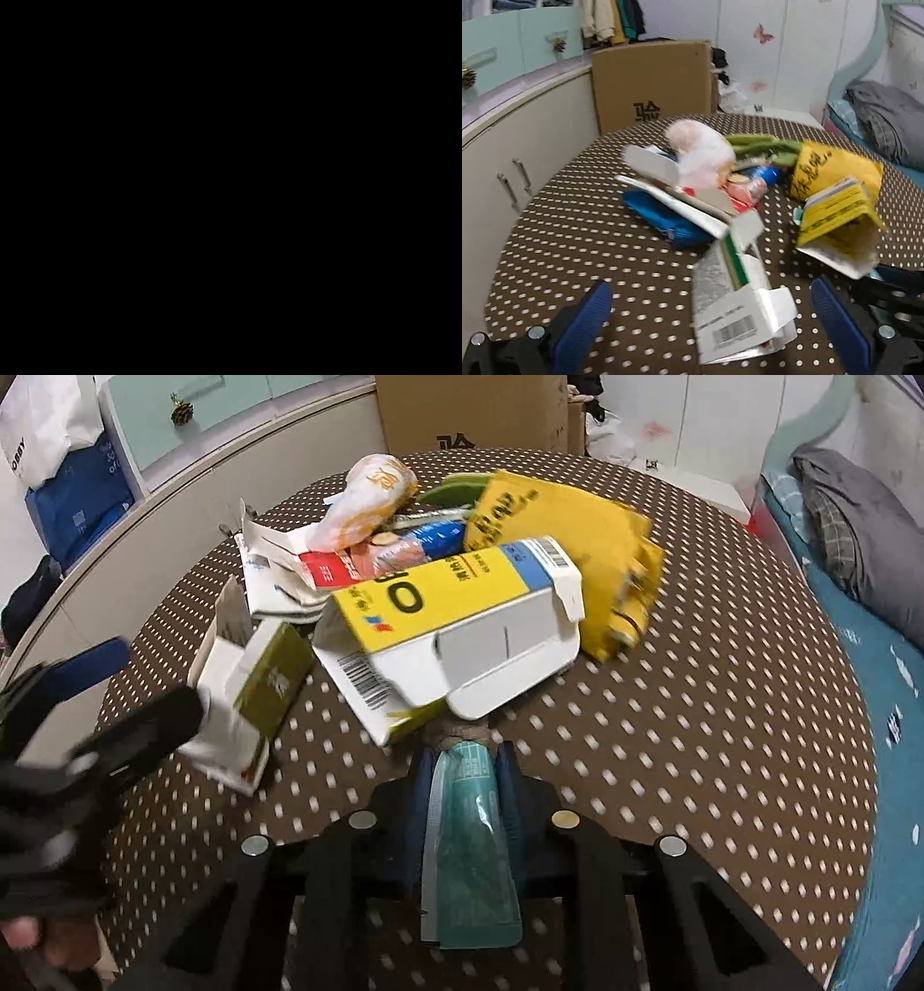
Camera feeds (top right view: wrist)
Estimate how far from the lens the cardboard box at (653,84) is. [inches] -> From the lens, the cardboard box at (653,84) is about 32.8 inches away.
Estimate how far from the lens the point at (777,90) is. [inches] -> From the lens, the point at (777,90) is about 56.9 inches away.
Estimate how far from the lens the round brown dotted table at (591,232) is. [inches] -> From the lens, the round brown dotted table at (591,232) is about 8.3 inches away.
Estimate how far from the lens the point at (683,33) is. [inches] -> From the lens, the point at (683,33) is about 50.5 inches away.
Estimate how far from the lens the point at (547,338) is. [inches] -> From the lens, the point at (547,338) is about 2.4 inches away.
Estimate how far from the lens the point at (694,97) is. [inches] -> From the lens, the point at (694,97) is about 34.1 inches away.
